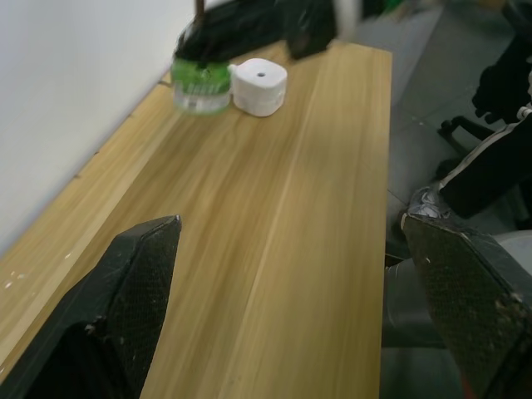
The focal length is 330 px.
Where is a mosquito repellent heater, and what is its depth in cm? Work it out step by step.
Location: (260, 85)
Opposite edges: (258, 58), (258, 116)
Size in the image = 116 − 58 = 58 px
Actual size ≈ 7.0 cm
Distance = focal length × actual size / size in the image = 330 × 7.0 / 58 = 39.8 cm
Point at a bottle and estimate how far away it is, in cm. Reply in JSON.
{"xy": [201, 85], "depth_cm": 23.2}
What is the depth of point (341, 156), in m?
0.355
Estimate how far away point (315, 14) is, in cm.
19.1
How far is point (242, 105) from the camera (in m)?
0.388
